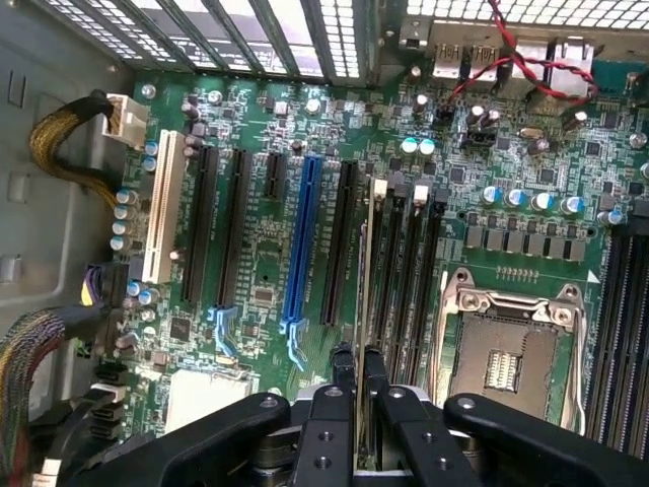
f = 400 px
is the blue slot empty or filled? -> empty
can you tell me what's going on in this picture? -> a black robot gripper is reaching into a computer case over a green circuit board, with a thin upright board between its fingers.
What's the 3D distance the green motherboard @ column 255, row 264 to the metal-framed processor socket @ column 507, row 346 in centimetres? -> 14.4cm
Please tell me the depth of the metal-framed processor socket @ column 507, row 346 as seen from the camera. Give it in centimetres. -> 20.9cm
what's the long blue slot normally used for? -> plugging in an expansion card
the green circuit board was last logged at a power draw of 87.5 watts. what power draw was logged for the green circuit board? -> it was logged at 87.5 watts.
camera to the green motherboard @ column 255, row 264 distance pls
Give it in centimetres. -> 22.9cm
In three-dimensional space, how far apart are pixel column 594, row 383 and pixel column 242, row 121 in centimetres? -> 23.5cm
